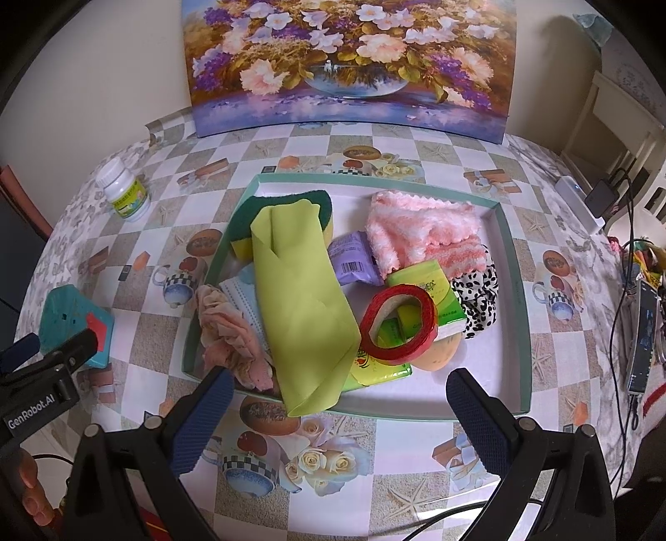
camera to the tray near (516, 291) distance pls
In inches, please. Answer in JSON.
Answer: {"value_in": 8.1}
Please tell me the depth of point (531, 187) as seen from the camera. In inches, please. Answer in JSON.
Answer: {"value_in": 11.9}
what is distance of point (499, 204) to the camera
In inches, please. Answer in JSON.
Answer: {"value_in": 9.6}
